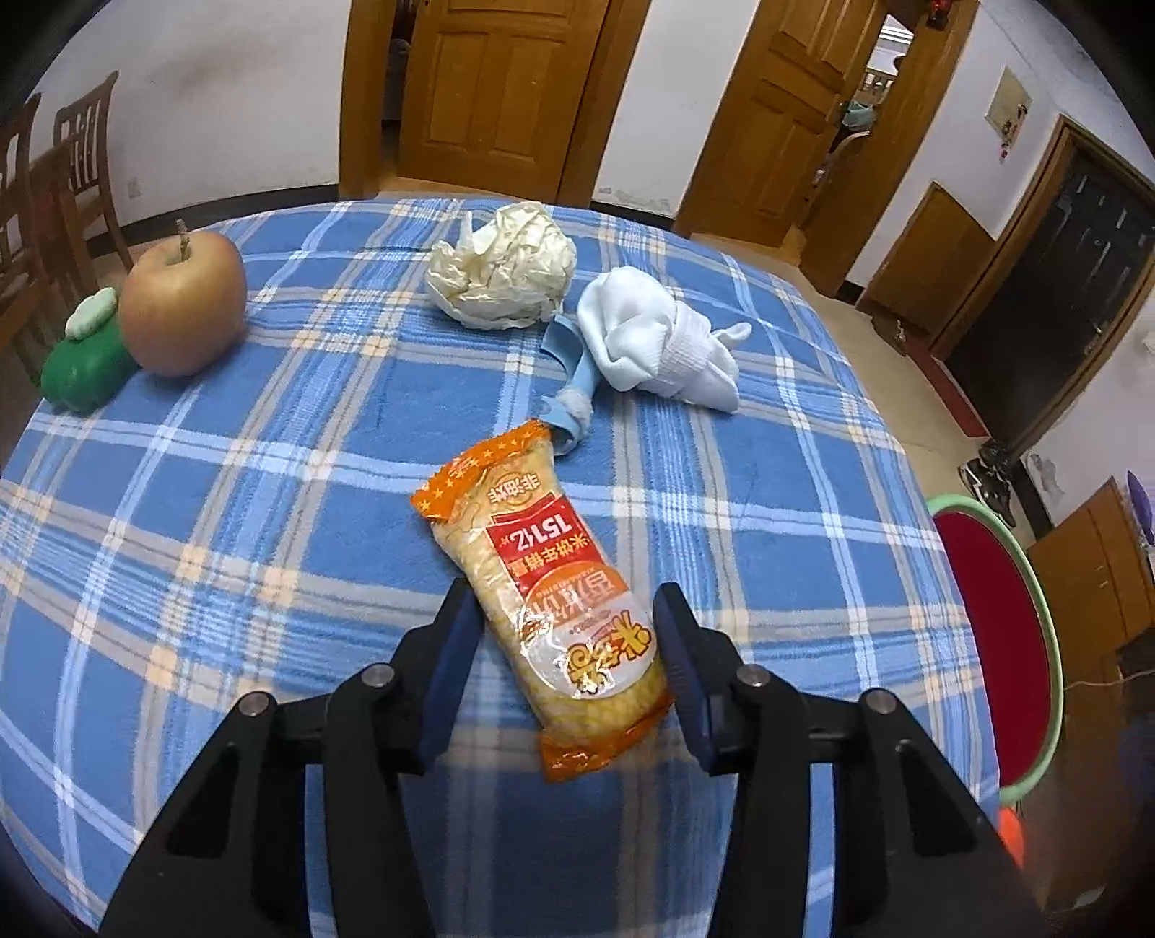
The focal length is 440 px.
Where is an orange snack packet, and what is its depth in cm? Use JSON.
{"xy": [579, 643], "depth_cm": 10.2}
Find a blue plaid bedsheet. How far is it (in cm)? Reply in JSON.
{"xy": [202, 542], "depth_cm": 11.1}
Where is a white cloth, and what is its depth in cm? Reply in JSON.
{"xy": [647, 340], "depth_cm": 16.0}
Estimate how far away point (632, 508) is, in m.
0.159
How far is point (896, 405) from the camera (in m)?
1.401
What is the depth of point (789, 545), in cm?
16.6
